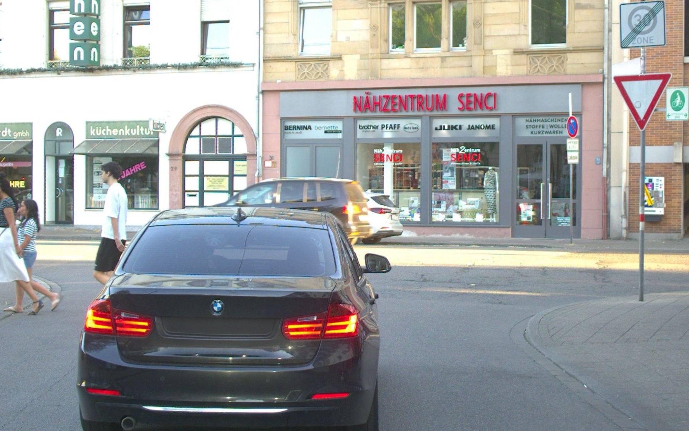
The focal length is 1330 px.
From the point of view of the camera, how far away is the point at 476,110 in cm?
3872

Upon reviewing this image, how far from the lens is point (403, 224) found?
3539cm

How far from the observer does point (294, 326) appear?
7131 mm

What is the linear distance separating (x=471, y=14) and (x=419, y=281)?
25.2m

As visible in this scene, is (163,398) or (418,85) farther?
(418,85)

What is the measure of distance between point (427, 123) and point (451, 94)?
47.0 inches

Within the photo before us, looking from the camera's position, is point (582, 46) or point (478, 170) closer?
point (582, 46)

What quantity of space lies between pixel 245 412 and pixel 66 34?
39.1 meters

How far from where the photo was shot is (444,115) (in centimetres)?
3916

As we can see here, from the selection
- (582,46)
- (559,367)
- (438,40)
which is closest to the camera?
(559,367)

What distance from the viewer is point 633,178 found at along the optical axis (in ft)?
122

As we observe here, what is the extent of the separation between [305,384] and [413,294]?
39.3 ft

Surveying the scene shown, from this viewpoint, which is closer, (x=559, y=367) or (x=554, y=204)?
(x=559, y=367)

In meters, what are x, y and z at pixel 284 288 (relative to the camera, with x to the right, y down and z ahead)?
(-0.33, 0.40, 7.29)

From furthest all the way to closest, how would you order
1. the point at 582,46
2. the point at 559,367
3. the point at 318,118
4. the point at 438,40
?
the point at 438,40, the point at 318,118, the point at 582,46, the point at 559,367

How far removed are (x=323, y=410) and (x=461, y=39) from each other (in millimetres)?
32793

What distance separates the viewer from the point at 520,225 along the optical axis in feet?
126

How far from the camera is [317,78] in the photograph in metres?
40.7

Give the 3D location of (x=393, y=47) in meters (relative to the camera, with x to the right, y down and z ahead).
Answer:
(1.46, -4.98, 39.76)

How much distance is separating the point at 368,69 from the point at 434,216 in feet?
15.9

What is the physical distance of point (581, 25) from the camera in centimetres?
3769

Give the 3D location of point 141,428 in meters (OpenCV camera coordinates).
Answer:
(-1.08, 1.12, 7.11)

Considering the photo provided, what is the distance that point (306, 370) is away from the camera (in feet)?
23.3
